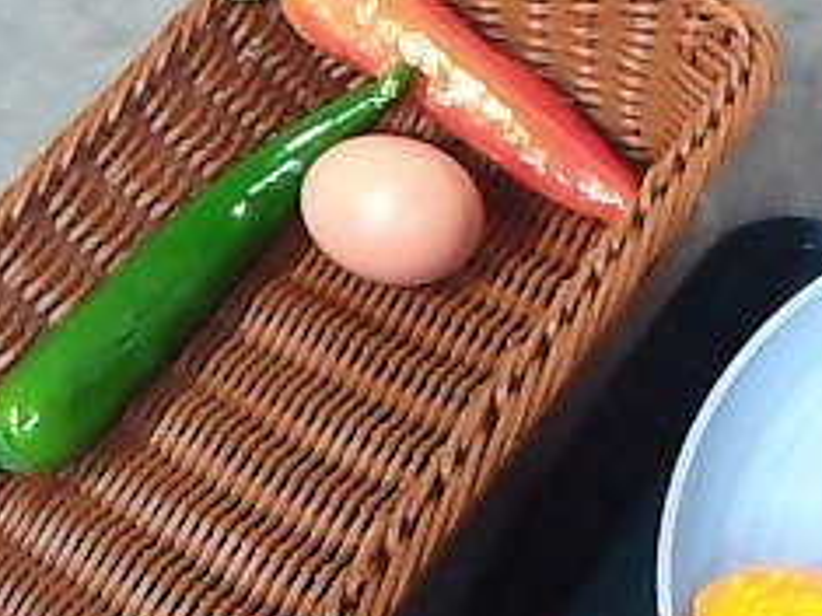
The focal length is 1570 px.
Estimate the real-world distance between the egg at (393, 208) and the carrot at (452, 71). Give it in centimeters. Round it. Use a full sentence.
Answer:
Going straight from the egg at (393, 208) to the carrot at (452, 71) covers 5 centimeters.
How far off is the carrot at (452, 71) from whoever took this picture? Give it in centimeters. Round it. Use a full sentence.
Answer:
In camera coordinates, the carrot at (452, 71) has a depth of 48 centimeters.
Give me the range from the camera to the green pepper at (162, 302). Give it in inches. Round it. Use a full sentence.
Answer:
The green pepper at (162, 302) appears at a camera distance of 18 inches.
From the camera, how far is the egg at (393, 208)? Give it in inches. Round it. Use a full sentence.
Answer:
The egg at (393, 208) lies at roughly 18 inches from the camera.
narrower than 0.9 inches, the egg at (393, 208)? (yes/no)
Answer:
no
